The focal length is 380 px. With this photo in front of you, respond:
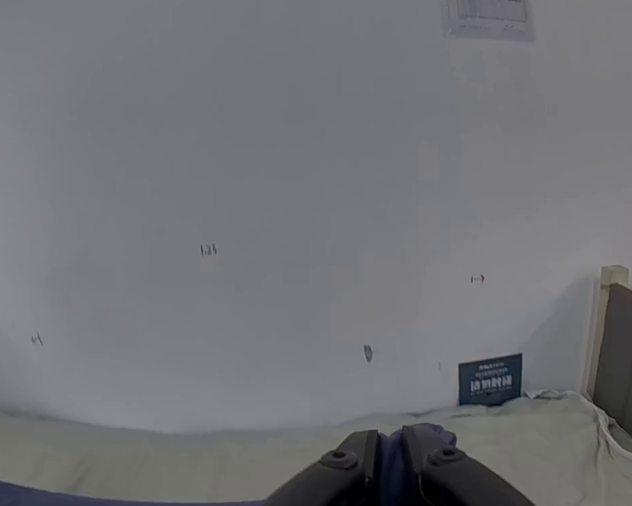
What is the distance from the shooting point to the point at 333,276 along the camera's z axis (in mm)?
859

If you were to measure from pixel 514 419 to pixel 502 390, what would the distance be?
0.442 ft

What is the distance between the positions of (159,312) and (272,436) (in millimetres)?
412

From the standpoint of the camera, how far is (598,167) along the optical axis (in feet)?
2.46

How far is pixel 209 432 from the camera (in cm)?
94.5

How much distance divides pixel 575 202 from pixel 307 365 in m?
0.77

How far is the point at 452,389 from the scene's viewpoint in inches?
35.26

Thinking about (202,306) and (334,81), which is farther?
(202,306)

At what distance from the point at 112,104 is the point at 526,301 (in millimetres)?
1121

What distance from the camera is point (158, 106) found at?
2.666 feet

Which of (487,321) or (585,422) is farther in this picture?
(487,321)

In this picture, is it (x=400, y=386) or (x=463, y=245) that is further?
(x=400, y=386)

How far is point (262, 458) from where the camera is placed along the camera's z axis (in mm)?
803

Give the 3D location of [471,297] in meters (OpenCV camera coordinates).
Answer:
(0.362, 0.106, 0.845)

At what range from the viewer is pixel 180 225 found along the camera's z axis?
86.4cm

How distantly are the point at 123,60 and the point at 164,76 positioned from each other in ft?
0.43

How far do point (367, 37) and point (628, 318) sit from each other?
84.5 cm

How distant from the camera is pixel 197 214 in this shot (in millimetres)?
856

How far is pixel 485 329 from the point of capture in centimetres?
85.8

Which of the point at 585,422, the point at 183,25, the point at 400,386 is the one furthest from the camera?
the point at 400,386

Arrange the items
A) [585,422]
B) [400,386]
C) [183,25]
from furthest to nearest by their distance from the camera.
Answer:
[400,386] → [183,25] → [585,422]

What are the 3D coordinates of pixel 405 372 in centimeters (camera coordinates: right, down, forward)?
(21.4, 29.4, 89.4)

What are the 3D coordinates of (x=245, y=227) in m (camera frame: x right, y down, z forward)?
(-0.157, -0.058, 0.853)
